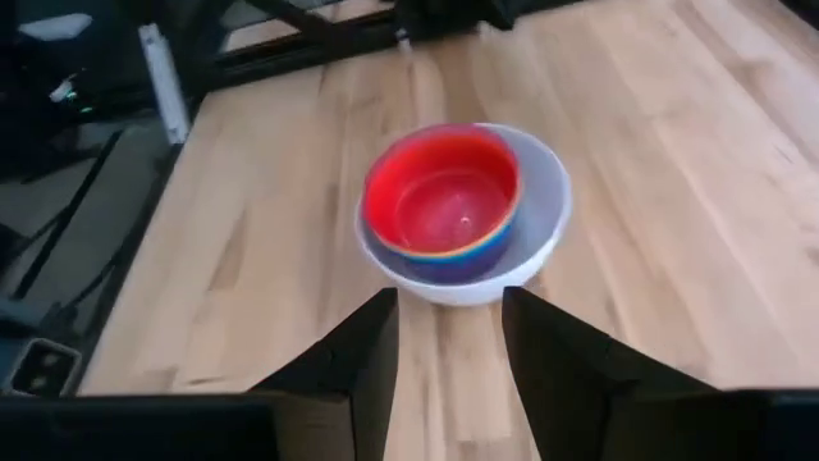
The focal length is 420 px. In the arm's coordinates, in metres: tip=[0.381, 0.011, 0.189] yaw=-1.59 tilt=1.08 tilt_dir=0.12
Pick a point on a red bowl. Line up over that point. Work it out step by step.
Red bowl: at (442, 187)
Where the gripper would land: below the picture
Error right in the picture ≈ -0.025 m
Error up in the picture ≈ 0.203 m
Picture right, in the arm's axes = (cos(yaw), sin(yaw)) = (cos(-1.59), sin(-1.59)) = (-0.019, -1.000)
Picture up, in the arm's axes = (-sin(yaw), cos(yaw)) = (1.000, -0.019)
Move = error right · picture right + error up · picture up = -0.025 · (-0.019, -1.000) + 0.203 · (1.000, -0.019) = (0.203, 0.021) m
Goal = tip + move = (0.381, 0.011) + (0.203, 0.021) = (0.584, 0.032) m
Distance to move = √(0.203² + 0.021²) = 0.204 m
Already lined up (within 0.02 m)? 0.204 ≥ 0.02, so no
